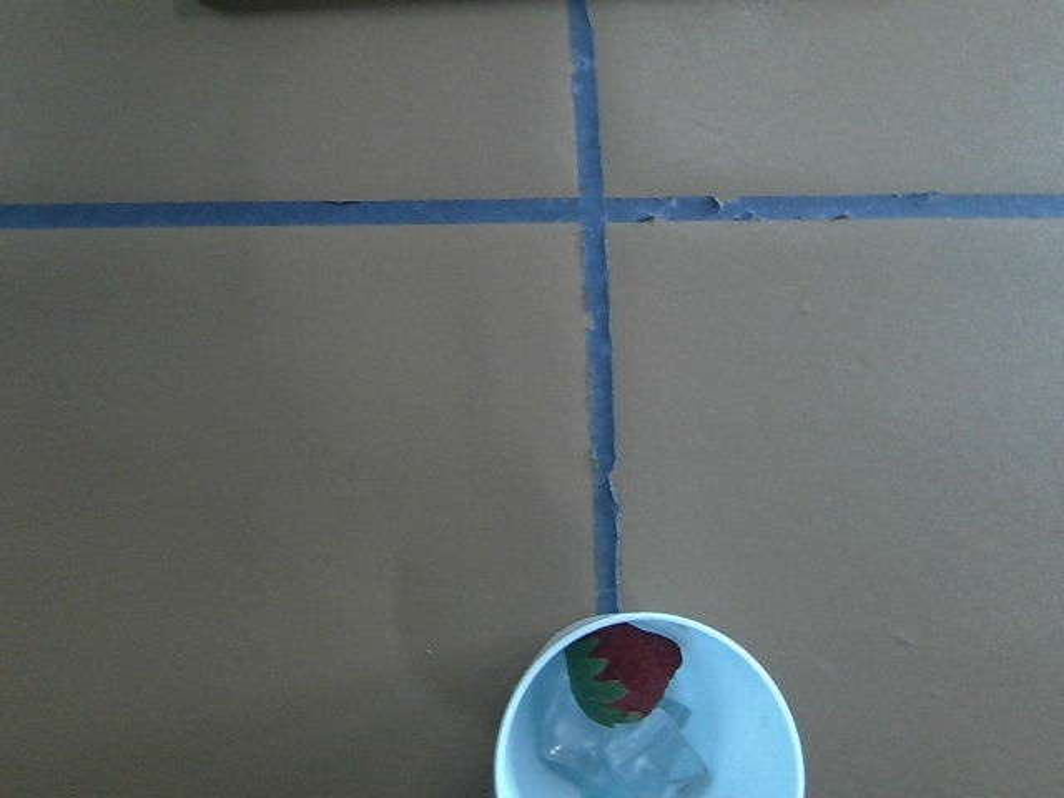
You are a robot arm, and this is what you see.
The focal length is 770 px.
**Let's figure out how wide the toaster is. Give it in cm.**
I can't tell, because I don't see any toaster.

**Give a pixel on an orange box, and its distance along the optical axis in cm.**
This photo doesn't show any orange box.

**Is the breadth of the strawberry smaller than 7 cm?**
Yes

